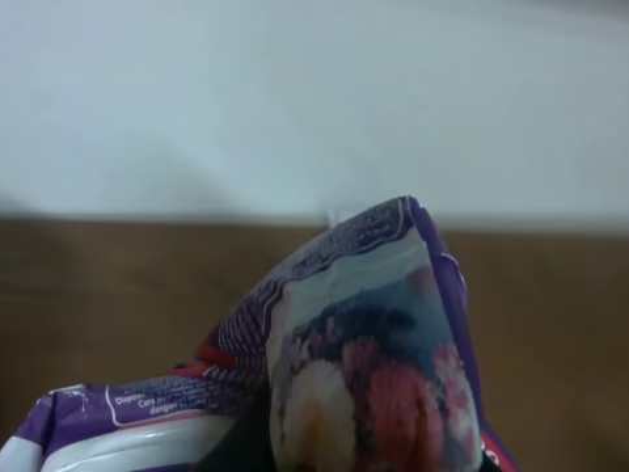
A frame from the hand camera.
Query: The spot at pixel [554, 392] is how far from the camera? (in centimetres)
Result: 53.4 cm, roughly.
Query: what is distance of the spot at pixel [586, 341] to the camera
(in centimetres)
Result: That's 58.9 cm.
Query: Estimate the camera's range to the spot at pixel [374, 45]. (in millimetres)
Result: Somewhere near 471 mm.
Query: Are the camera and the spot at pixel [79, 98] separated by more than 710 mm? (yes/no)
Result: no
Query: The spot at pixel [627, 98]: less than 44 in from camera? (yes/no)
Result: yes
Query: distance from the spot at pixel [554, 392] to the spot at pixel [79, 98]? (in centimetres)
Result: ~67.8 cm
